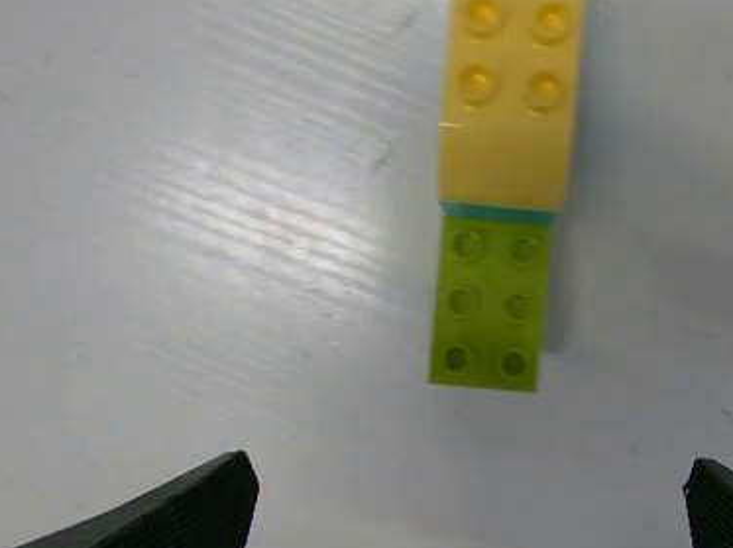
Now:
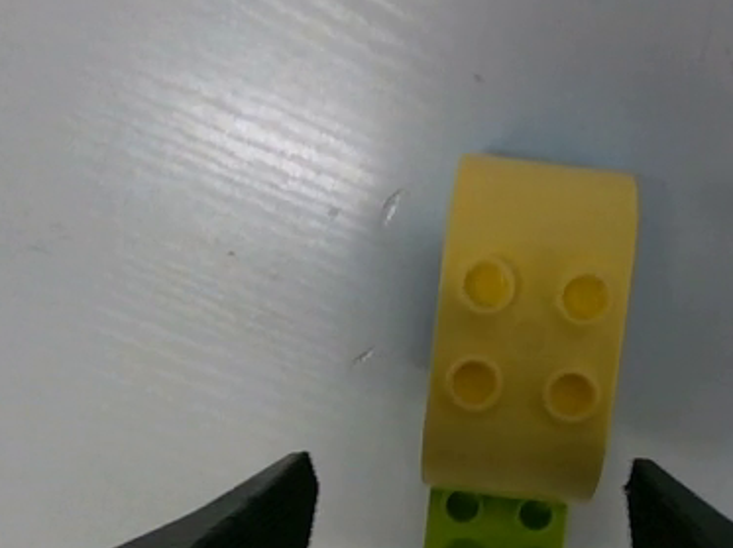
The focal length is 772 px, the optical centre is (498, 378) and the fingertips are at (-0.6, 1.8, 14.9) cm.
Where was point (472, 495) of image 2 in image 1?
[474, 229]
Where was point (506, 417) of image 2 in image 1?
[501, 107]
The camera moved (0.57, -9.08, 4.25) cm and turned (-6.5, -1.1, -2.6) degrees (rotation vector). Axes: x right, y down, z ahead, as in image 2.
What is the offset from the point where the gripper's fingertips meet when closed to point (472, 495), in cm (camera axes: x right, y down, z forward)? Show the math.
Match in image 1: (474, 229)
Lens distortion: small
With the camera's turn undone = (474, 229) rotated by (6.5, 1.1, 2.6) degrees = (497, 135)
Shift in y = 135 - 495 = -360 px
Pixels from centre = 135 - 378 = -243 px
Depth = (focal length * move down - pixels from centre * move ahead) / shift = (772 * (-9.08) - (-243) * 4.25) / (-360) = (-7009.76 - (-1032.75)) / (-360) = -5977.01 / (-360) = 16.6 cm
Right of the camera = (x - centre x) * depth / focal length = (472 - 498) * 16.6 / 772 = -0.6 cm
Down from the camera = (y - centre y) * depth / focal length = (495 - 378) * 16.6 / 772 = 2.5 cm
Offset = (right, down, depth) - fingertips = (-0.6, 2.5, 16.6) - (-0.6, 1.8, 14.9) = (0.0, 0.7, 1.7) cm
If I closed now, would that point be between the fingertips? maybe
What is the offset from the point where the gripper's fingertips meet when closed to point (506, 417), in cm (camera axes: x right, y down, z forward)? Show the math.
Match in image 1: (501, 107)
Lens distortion: small
With the camera's turn undone = (501, 107) rotated by (6.5, 1.1, 2.6) degrees = (531, 5)
Shift in y = 5 - 417 = -412 px
Pixels from centre = 5 - 378 = -373 px
Depth = (focal length * move down - pixels from centre * move ahead) / shift = (772 * (-9.08) - (-373) * 4.25) / (-412) = (-7009.76 - (-1585.25)) / (-412) = -5424.51 / (-412) = 13.2 cm
Right of the camera = (x - centre x) * depth / focal length = (506 - 498) * 13.2 / 772 = 0.1 cm
Down from the camera = (y - centre y) * depth / focal length = (417 - 378) * 13.2 / 772 = 0.7 cm
Offset = (right, down, depth) - fingertips = (0.1, 0.7, 13.2) - (-0.6, 1.8, 14.9) = (0.7, -1.1, -1.7) cm
If I closed now, would that point be between the fingertips? no
